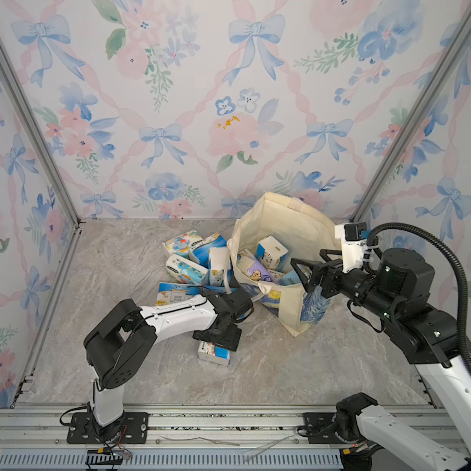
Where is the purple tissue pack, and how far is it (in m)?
(259, 272), 0.819 m
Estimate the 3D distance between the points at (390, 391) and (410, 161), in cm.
72.0
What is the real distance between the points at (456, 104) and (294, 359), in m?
0.837
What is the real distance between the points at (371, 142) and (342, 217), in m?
0.350
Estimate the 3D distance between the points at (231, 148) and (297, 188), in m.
0.324
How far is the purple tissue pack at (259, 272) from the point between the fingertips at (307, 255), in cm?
19.3
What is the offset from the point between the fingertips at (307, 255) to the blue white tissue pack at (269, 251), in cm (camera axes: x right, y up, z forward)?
-0.5, 1.0, 33.1
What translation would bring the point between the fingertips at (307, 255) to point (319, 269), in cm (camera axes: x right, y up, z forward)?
-1.5, -2.4, -10.3
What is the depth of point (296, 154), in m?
1.046
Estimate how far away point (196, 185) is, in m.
1.149
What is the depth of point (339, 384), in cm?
83.2
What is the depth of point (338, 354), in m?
0.885
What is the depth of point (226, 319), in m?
0.655
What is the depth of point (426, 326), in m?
0.435
